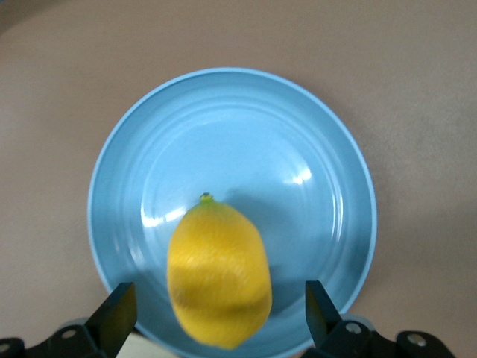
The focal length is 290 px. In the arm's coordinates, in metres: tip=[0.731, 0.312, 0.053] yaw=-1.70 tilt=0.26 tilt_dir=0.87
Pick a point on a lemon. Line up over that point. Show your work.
Lemon: at (219, 274)
Spot straight below the gripper: (221, 285)
Offset right in the picture ≈ 0.003 m
Offset up in the picture ≈ 0.010 m
Picture right, in the arm's axes = (cos(yaw), sin(yaw)) = (cos(-1.70), sin(-1.70)) = (-0.129, -0.992)
Picture up, in the arm's axes = (-sin(yaw), cos(yaw)) = (0.992, -0.129)
Move = offset right × picture right + offset up × picture up = 0.003 × (-0.129, -0.992) + 0.010 × (0.992, -0.129) = (0.010, -0.004) m
New position = tip + move = (0.731, 0.312) + (0.010, -0.004) = (0.741, 0.308) m
Distance to move = √(0.010² + (-0.004)²) = 0.011 m
Lined up before moving (within 0.02 m)? 0.011 < 0.02, so yes
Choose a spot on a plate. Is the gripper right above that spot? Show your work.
Plate: at (327, 135)
Spot straight below the gripper: (221, 285)
Offset right in the picture ≈ 0.062 m
Offset up in the picture ≈ 0.089 m
Picture right, in the arm's axes = (cos(yaw), sin(yaw)) = (cos(-1.70), sin(-1.70)) = (-0.129, -0.992)
Picture up, in the arm's axes = (-sin(yaw), cos(yaw)) = (0.992, -0.129)
Move = offset right × picture right + offset up × picture up = 0.062 × (-0.129, -0.992) + 0.089 × (0.992, -0.129) = (0.080, -0.073) m
New position = tip + move = (0.731, 0.312) + (0.080, -0.073) = (0.811, 0.239) m
Distance to move = √(0.080² + (-0.073)²) = 0.108 m
Lined up (within 0.02 m)? 0.108 ≥ 0.02, so no
